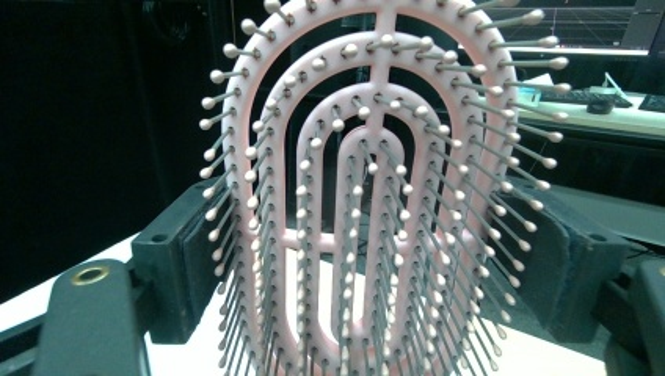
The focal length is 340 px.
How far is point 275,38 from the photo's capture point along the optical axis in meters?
0.080

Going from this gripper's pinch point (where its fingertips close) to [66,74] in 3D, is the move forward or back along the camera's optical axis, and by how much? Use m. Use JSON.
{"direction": "forward", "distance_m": 0.813}

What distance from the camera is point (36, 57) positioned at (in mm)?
861

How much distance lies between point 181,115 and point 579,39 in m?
1.423

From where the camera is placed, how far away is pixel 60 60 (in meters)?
0.906

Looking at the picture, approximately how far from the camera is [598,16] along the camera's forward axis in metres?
1.102

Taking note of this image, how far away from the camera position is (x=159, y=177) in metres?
1.246

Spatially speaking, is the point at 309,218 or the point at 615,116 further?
the point at 615,116

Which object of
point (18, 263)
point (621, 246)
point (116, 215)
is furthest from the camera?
point (116, 215)

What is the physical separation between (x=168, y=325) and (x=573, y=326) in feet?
0.282

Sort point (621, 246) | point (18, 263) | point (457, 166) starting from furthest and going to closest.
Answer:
point (18, 263) → point (457, 166) → point (621, 246)

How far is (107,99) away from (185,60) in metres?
0.319

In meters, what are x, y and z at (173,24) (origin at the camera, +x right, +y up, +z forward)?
(-0.542, 0.559, 1.157)

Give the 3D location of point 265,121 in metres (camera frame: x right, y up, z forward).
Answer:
(-0.017, 0.017, 0.087)

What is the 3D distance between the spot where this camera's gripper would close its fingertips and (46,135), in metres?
1.122

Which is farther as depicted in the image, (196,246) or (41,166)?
(41,166)

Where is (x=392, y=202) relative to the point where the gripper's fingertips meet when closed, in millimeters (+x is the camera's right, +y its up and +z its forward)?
(8, 2, -19)

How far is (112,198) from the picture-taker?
1106mm

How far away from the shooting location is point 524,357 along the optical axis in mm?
328

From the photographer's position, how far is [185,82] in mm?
1256

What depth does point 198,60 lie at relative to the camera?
4.210ft

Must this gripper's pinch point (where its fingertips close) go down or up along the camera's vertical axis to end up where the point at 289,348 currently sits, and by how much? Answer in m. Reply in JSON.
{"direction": "down", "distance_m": 0.046}

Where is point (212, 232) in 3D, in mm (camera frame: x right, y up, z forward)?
(-28, -11, 80)

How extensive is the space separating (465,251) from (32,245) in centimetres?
120.7

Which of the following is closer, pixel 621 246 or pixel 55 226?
pixel 621 246

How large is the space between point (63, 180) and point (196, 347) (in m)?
0.926

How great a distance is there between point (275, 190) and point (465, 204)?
51mm
